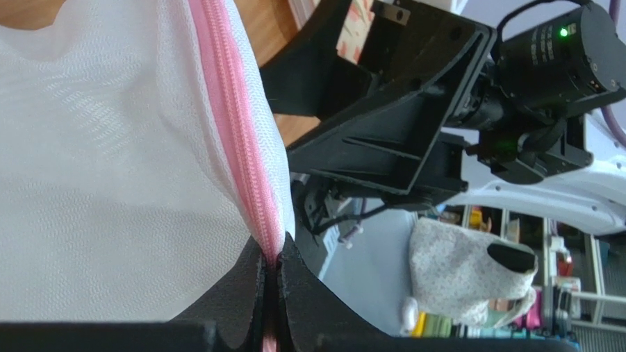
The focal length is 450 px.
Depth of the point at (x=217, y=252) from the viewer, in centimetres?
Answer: 18.8cm
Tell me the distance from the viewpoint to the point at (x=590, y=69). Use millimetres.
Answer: 269mm
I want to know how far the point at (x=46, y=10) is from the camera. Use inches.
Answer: 8.9in
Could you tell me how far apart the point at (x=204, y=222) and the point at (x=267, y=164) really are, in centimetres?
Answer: 7.7cm
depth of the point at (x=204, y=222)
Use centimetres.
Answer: 18.9cm
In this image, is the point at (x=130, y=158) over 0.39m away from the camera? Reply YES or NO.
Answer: NO
